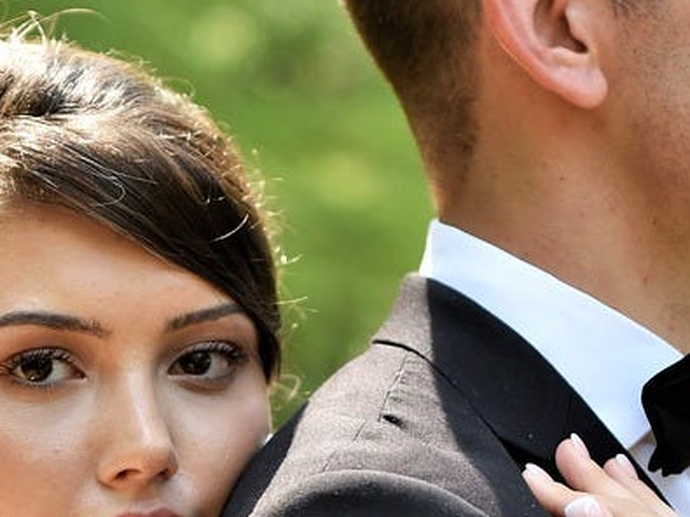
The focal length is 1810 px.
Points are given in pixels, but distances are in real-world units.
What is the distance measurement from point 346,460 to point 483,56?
2.88 feet

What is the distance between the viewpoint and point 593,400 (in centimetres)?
275

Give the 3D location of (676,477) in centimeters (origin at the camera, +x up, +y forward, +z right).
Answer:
(-34, 279, 51)

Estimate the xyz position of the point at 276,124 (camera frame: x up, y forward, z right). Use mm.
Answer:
(928, 12596, -473)

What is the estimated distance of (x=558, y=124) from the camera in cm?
291

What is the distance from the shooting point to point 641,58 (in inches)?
112

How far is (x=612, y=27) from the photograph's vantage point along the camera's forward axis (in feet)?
9.43

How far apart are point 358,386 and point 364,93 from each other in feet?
36.8

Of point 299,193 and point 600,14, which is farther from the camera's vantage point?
point 299,193

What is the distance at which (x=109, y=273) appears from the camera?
2.74 metres

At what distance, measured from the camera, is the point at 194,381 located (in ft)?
9.41

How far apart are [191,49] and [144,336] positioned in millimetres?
9658

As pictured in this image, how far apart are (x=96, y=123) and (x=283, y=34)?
35.5ft

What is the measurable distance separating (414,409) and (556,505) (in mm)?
266

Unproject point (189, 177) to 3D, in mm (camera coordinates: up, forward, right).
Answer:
(133, 2959, -254)

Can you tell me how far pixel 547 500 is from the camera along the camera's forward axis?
2425 millimetres

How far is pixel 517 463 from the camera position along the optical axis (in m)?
2.57

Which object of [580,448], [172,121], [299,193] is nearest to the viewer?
[580,448]

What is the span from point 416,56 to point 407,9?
0.27 feet

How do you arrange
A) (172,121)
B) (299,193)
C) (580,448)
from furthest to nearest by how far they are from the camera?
(299,193), (172,121), (580,448)

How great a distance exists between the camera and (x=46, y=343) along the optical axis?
272 centimetres

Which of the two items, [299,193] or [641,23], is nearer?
[641,23]
